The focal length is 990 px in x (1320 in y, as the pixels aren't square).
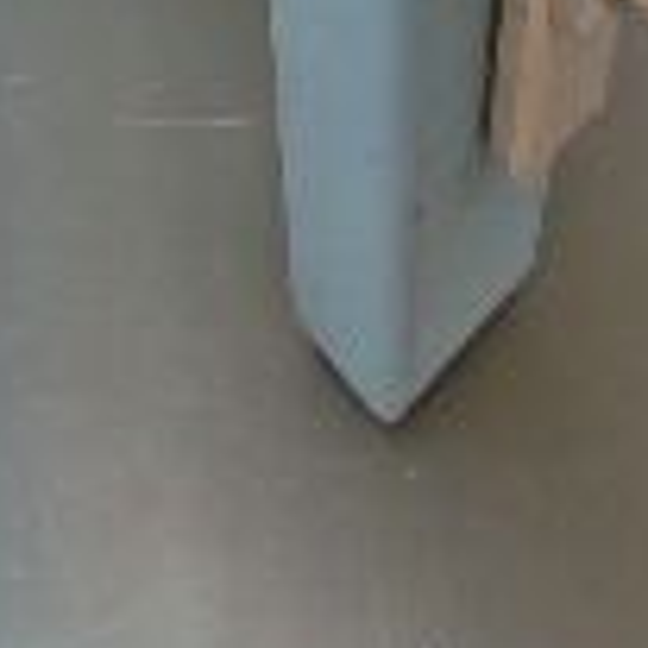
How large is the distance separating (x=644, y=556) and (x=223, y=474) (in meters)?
0.073

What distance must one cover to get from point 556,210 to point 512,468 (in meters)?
0.045

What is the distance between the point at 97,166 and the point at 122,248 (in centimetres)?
1.7

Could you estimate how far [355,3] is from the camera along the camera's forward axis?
0.123 m

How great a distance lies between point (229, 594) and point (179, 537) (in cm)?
1.2

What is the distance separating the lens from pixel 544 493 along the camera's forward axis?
17.2cm

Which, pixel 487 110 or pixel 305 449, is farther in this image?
pixel 305 449

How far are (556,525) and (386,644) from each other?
33 millimetres

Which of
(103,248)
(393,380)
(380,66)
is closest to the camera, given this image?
(380,66)

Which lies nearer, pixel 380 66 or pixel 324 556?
pixel 380 66

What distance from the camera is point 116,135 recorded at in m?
0.211

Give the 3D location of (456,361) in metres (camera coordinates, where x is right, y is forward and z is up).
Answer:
(0.025, 0.184, -0.005)

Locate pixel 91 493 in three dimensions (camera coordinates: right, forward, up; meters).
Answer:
(-0.040, 0.177, -0.022)

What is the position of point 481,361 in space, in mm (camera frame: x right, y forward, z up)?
(30, 183, -5)

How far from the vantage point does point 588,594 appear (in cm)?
16.4

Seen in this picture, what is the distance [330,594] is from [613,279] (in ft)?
0.236

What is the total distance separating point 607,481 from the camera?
17.2 cm

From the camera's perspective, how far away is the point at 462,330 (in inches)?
6.76

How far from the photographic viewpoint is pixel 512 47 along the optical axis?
0.129 m

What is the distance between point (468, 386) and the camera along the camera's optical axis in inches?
7.14

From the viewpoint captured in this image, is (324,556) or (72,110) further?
(72,110)

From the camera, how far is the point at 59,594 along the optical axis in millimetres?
170

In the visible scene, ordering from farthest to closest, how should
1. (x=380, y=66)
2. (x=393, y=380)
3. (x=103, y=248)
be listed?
(x=103, y=248), (x=393, y=380), (x=380, y=66)
